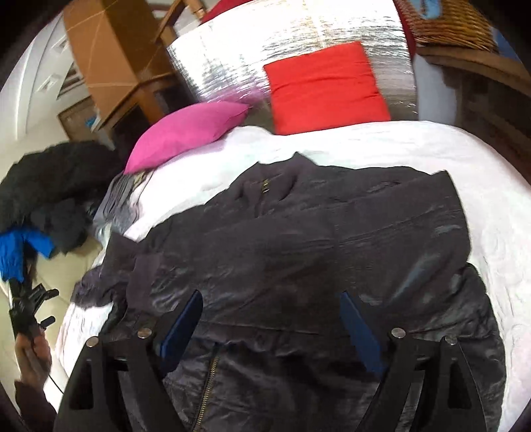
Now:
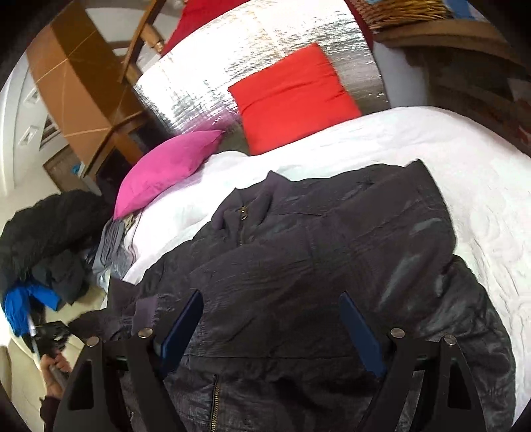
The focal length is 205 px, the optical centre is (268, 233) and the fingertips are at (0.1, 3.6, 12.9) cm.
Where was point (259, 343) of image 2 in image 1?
[272, 314]
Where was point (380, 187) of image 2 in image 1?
[406, 187]
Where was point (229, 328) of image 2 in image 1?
[242, 295]
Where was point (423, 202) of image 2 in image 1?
[445, 209]
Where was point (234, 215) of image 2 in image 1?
[255, 187]
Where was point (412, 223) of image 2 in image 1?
[434, 225]
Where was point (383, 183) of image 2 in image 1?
[410, 185]
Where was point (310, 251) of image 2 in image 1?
[333, 232]
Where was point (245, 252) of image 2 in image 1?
[264, 224]
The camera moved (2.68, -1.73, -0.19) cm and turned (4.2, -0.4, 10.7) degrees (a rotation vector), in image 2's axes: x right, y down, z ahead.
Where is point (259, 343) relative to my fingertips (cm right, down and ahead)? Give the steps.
In image 1: (272, 314)
Lens distortion: noticeable, but triangulation still works here
Corrected for the turn = (272, 314) rotated by (-4.2, 0.4, -10.7) degrees = (290, 329)
Parallax in x = 290 - 259 = 31 px
Pixels from centre = 290 - 268 = 22 px
Depth = (focal length · move right - pixels from centre · move ahead) / parallax = (205 · 2.68 - 22 · (-0.19)) / 31 = (549.4 - (-4.18)) / 31 = 553.58 / 31 = 17.9 cm
Right of the camera ≈ -0.9 cm
Down from the camera ≈ 10.7 cm
Offset = (right, down, depth) - fingertips = (-0.9, 10.7, 17.9) - (0.1, 3.6, 12.9) = (-1.0, 7.1, 5.0) cm
Between the fingers? no
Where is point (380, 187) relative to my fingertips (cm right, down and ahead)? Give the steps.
In image 1: (406, 187)
Lens distortion: too large to triangulate
Depth ≈ 20.2 cm
Right of the camera ≈ 12.6 cm
Down from the camera ≈ -5.2 cm
Offset = (right, down, depth) - fingertips = (12.6, -5.2, 20.2) - (0.1, 3.6, 12.9) = (12.5, -8.8, 7.3) cm
Between the fingers? no
